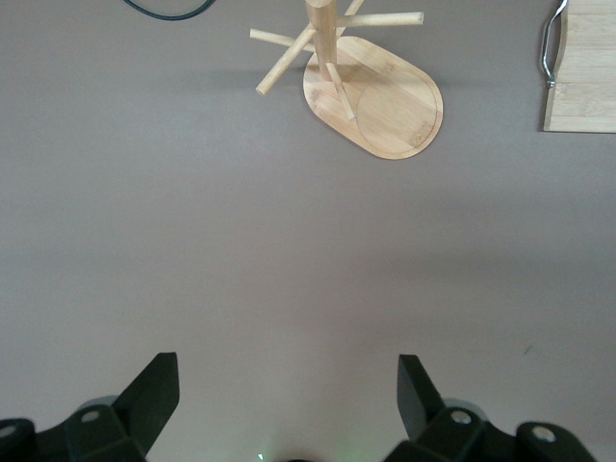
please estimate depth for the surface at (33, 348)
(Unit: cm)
~68.4cm

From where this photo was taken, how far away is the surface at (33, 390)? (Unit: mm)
~703mm

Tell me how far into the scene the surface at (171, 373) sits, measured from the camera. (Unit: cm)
~14.5cm

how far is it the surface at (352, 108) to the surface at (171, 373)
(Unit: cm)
~49.4cm

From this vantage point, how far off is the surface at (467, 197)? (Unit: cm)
~58.3cm

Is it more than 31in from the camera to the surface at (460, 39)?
Nope

